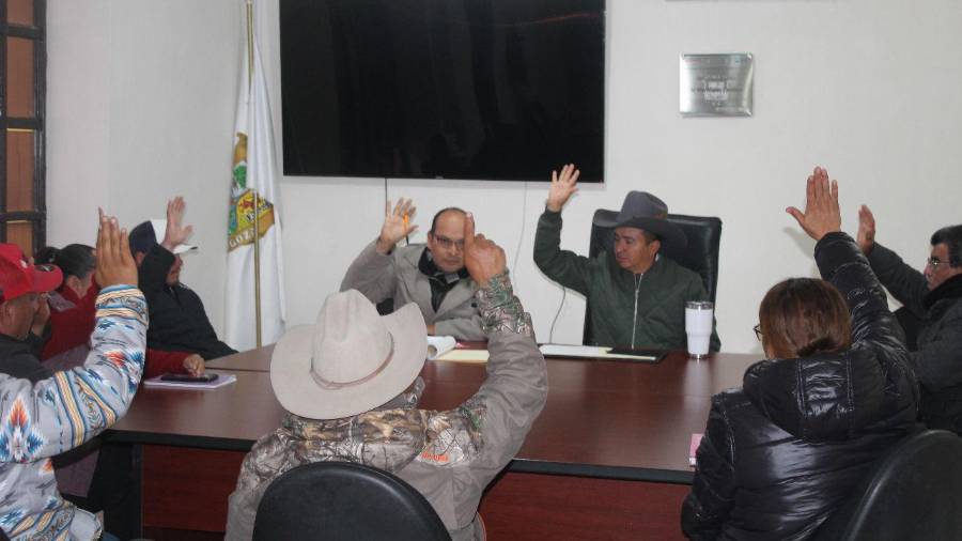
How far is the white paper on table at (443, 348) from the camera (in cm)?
357.0
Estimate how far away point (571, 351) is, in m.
3.605
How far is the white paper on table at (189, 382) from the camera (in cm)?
306.4
